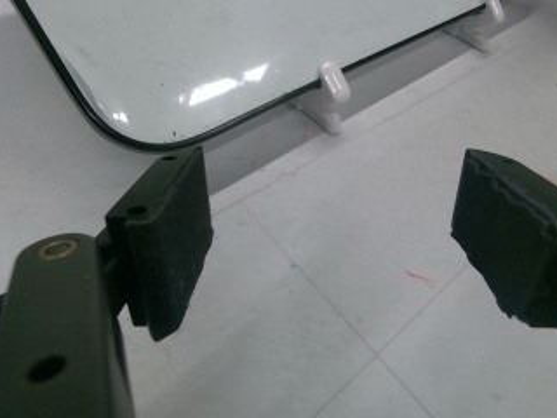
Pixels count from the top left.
- Can you tell me which is farther away, the surface at (79, 138) or the surface at (136, 338)?
- the surface at (79, 138)
- Estimate depth: the surface at (112, 185).
- about 189 mm
- Checking: how far is the surface at (387, 157) from the surface at (328, 82)?
- about 54 mm
- Could you estimate how far the surface at (347, 42) is from the camera?
- about 209 mm
- For this image, determine the depth of the surface at (387, 157).
- about 212 mm
